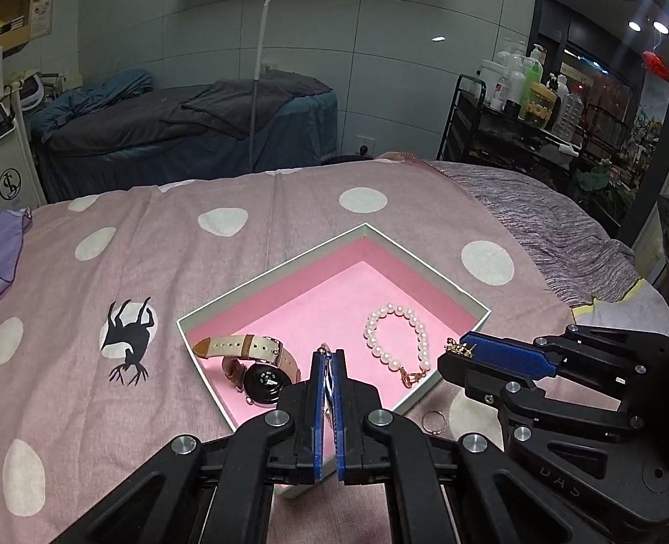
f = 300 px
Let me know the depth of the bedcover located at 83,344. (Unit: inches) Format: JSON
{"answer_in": 8.3}

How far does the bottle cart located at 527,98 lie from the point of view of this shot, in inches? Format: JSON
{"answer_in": 24.0}

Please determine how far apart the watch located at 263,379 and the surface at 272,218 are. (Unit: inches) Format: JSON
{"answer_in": 8.9}

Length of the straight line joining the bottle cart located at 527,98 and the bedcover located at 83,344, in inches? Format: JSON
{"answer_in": 40.7}

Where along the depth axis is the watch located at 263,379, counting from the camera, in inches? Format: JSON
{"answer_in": 8.5}

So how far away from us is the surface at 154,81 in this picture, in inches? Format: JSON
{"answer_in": 52.9}

